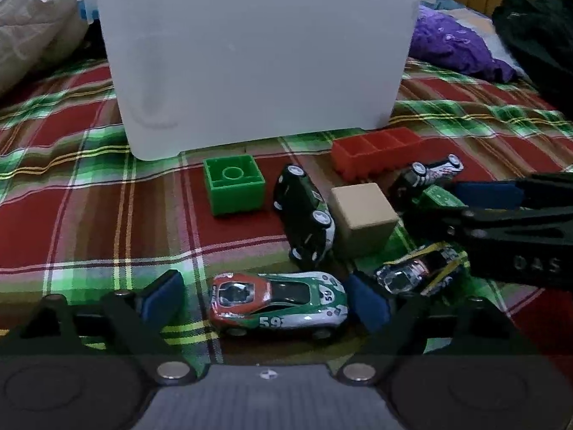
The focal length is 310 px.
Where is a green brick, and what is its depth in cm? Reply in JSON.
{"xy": [233, 184], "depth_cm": 18.1}
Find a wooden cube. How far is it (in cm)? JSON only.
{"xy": [365, 217], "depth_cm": 15.1}
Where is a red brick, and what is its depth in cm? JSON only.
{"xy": [375, 151], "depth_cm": 20.2}
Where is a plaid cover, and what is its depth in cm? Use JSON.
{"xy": [34, 181], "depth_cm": 21.4}
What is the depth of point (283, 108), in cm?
23.4
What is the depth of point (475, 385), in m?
0.046
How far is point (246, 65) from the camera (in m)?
0.198
